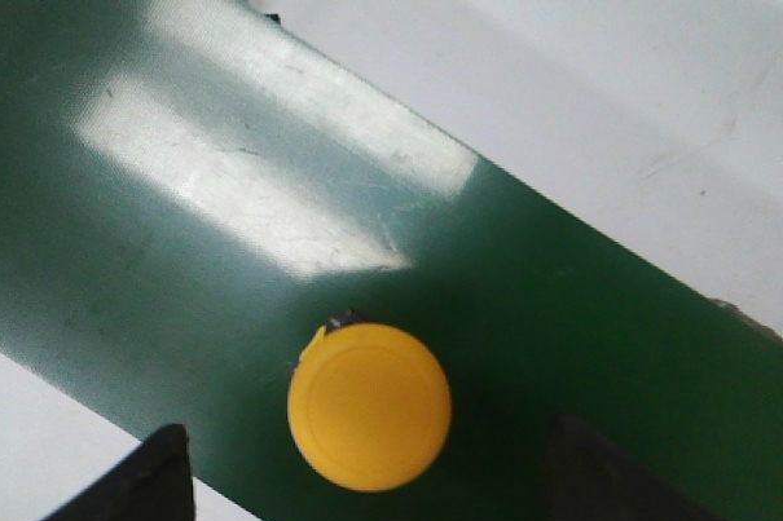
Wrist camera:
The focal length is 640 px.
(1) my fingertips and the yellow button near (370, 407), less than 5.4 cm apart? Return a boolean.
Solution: true
